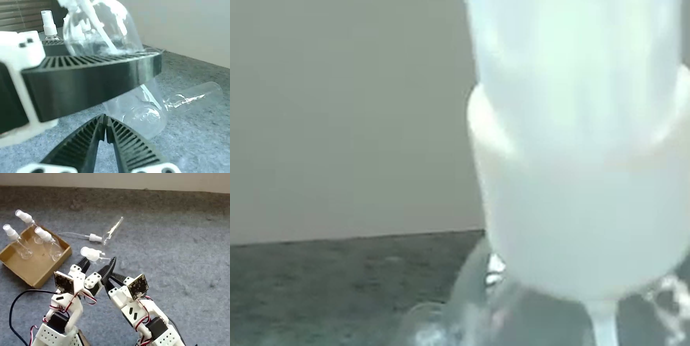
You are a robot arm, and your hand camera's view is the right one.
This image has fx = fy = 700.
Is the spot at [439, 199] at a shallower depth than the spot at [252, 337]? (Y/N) N
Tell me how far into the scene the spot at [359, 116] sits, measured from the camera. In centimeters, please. 46.2
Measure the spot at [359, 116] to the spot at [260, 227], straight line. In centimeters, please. 9.6
